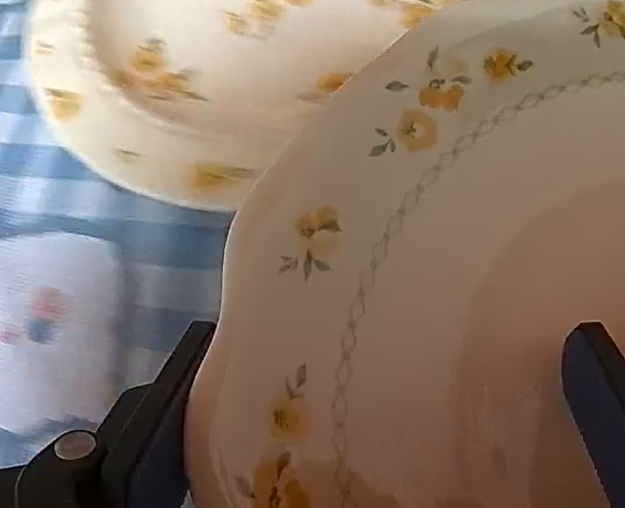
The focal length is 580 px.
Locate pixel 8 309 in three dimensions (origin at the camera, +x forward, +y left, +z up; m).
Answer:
(0.192, 0.112, -0.023)

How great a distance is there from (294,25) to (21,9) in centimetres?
15.0

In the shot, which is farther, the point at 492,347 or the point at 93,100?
the point at 93,100

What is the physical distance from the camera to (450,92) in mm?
122

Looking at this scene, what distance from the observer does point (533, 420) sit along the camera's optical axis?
113mm

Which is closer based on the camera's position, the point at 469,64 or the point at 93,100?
the point at 469,64

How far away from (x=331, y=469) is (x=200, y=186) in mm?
88

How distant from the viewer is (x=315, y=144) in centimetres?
11.4

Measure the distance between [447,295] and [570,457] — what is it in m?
0.045

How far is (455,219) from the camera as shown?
12.3cm

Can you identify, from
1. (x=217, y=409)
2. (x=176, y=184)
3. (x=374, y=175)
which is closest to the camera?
(x=217, y=409)

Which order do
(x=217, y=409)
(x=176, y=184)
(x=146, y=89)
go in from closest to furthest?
(x=217, y=409)
(x=176, y=184)
(x=146, y=89)

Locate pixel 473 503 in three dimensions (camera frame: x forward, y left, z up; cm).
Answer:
(10.8, -3.1, -5.2)

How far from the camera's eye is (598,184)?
0.124m

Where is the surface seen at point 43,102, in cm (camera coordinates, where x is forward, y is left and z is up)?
(17.9, 9.4, 4.8)

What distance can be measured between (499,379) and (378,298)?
3.1 cm

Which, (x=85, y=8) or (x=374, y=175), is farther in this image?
(x=85, y=8)

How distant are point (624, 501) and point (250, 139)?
0.134 meters

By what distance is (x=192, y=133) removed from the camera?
170 mm

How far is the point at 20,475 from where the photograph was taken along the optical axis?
0.072 metres

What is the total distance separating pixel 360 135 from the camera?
117mm

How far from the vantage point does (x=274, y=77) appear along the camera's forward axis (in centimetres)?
20.1

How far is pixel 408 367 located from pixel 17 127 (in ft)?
0.632
